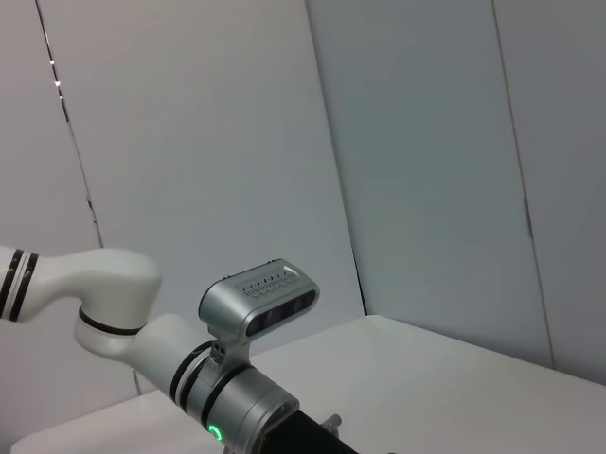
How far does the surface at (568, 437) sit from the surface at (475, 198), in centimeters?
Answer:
approx 30.0 centimeters
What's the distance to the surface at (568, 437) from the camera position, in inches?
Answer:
It's about 20.9 inches away.
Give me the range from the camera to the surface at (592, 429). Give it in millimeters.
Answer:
About 533 millimeters.
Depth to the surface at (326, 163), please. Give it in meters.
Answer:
It's 0.977 meters away.
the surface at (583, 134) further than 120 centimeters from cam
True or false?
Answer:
False
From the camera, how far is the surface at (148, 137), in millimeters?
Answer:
About 852 millimeters from the camera.
